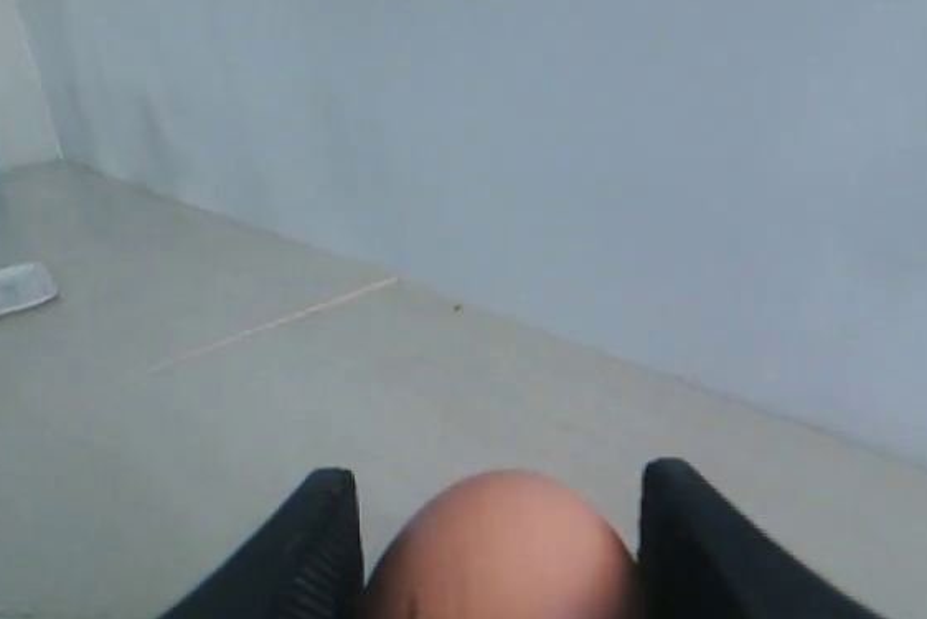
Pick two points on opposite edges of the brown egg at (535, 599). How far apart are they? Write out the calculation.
Physical size ≈ 3.5 cm
Opposite edges: (365, 599), (642, 599)
Size in the image = 642 - 365 = 277 px
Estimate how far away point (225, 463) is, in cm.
55.9
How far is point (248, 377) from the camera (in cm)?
68.3
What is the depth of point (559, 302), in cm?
66.1
